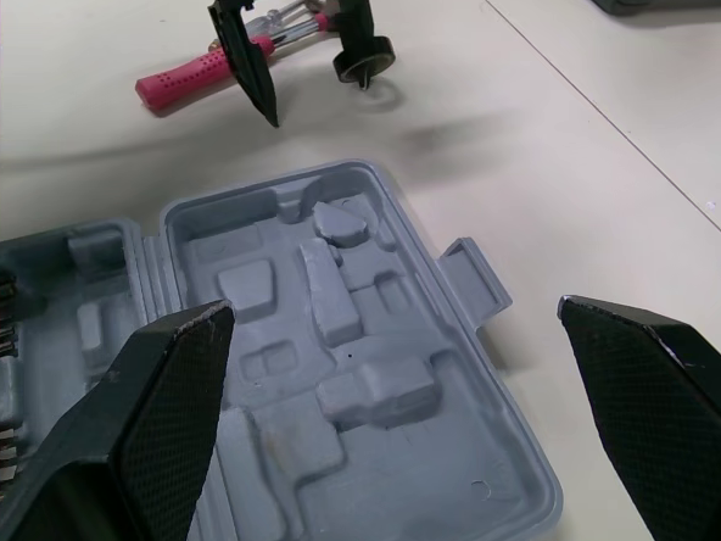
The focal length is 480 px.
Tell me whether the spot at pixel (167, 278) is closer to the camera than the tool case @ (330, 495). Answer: no
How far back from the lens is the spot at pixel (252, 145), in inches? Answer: around 11.7 inches
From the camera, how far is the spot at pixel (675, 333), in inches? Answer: around 2.9 inches
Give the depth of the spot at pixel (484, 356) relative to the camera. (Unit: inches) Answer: around 8.1 inches
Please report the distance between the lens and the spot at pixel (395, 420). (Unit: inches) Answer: around 7.7 inches
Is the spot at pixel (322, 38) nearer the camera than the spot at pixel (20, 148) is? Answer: no
